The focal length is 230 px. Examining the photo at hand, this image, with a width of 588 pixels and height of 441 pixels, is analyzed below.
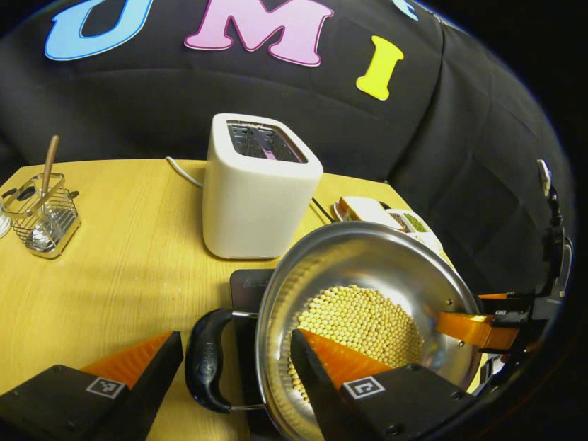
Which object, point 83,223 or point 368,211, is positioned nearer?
point 83,223

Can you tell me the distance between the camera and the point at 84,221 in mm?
261

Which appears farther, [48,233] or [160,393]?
[48,233]

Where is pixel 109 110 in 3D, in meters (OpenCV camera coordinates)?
(-0.449, -0.348, 0.380)

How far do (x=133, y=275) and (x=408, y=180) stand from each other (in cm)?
101.2

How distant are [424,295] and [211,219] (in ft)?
0.983

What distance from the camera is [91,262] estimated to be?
217 millimetres

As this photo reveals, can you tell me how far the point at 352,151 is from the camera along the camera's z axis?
2.541ft

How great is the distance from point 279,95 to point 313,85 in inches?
4.34

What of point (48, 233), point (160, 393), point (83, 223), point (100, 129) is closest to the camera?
point (160, 393)

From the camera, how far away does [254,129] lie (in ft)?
1.088

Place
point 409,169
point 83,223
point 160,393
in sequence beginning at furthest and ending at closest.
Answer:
point 409,169, point 83,223, point 160,393

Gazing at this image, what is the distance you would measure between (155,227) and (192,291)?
0.142 metres

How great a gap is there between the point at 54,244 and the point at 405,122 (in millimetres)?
1075

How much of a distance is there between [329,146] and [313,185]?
0.549m

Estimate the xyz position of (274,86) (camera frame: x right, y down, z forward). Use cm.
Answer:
(-2.9, -41.3, 52.4)

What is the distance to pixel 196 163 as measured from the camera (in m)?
0.500

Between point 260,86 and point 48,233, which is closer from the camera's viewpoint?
point 48,233

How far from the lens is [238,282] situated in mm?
230

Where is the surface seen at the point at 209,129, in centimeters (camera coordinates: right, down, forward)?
(-21.8, -28.8, 55.4)

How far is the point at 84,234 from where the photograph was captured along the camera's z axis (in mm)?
244

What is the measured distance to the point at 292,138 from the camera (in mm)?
308

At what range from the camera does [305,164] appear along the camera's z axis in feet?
0.792
